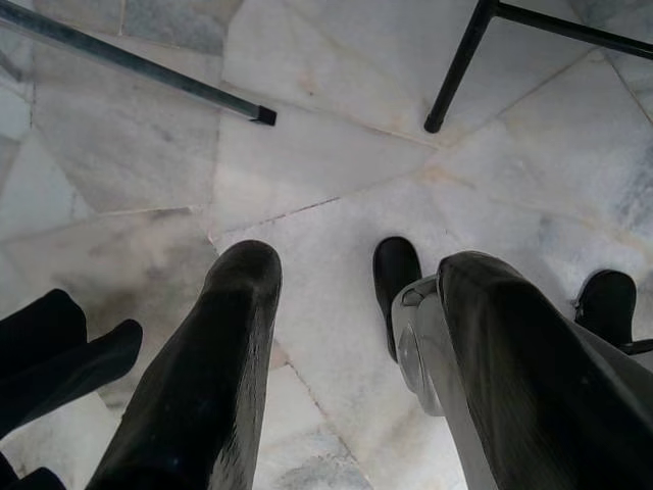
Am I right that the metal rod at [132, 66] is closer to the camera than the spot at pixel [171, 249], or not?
yes
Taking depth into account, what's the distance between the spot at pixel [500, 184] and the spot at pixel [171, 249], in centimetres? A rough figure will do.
The distance is about 52 cm.
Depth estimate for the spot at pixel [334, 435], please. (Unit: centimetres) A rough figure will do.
Roughly 65 cm.
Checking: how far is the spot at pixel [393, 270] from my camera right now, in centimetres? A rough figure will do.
About 61 cm from the camera.
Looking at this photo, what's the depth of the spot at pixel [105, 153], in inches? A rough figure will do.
That's 26 in.
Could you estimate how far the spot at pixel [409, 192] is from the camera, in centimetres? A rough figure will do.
I'd say 63 cm.
